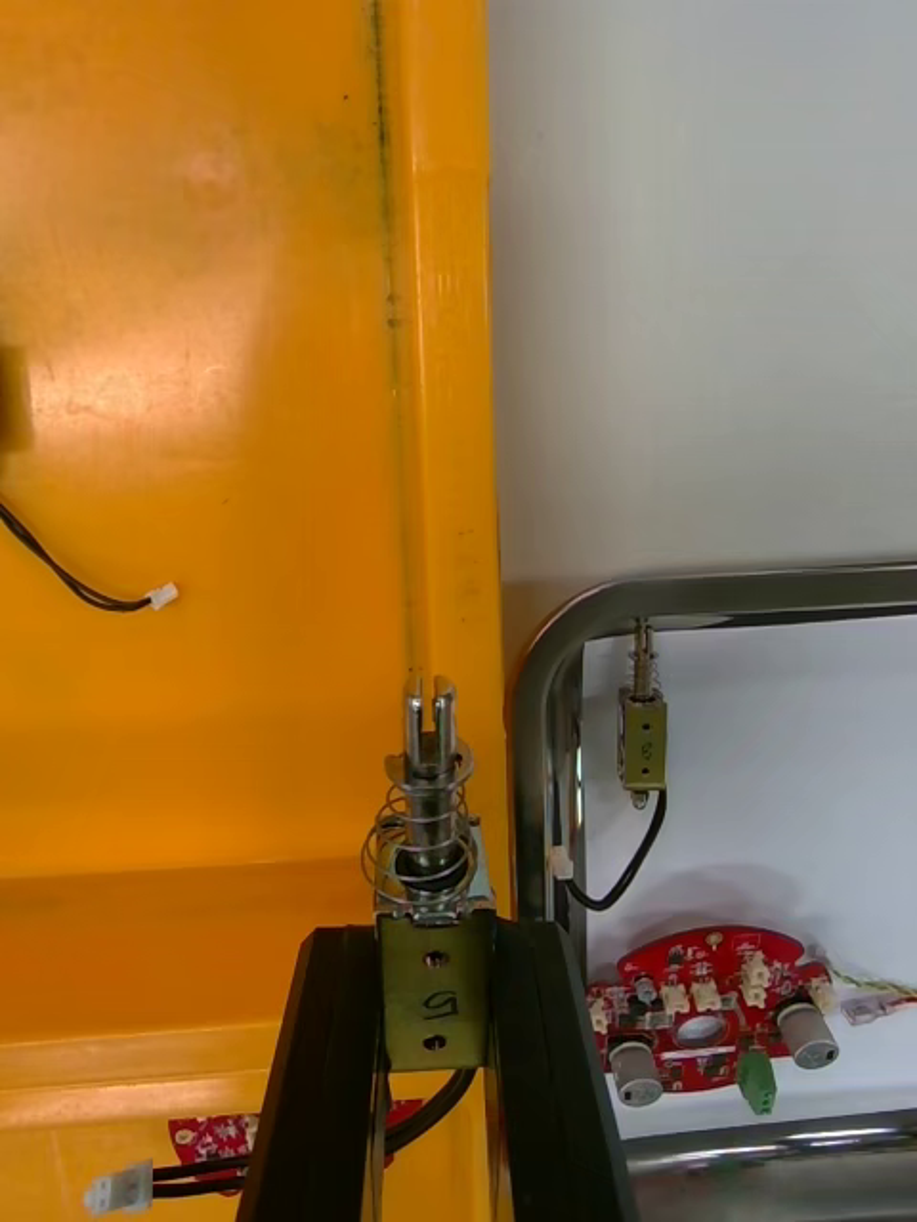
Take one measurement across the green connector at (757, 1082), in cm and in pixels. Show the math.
Real size: about 1.3 cm
Endpoints: (738, 1082), (774, 1082)
Apparent size = 774 - 738 = 36 px
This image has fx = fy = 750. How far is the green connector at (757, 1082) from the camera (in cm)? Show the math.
Distance = focal length * real size / apparent size = 750 * 1.3 / 36 = 27.1 cm
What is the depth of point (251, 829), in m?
0.252
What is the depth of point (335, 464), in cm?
22.5
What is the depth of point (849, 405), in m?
0.230
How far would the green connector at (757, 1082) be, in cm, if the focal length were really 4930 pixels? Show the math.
Distance = focal length * real size / apparent size = 4930 * 1.3 / 36 = 178.0 cm
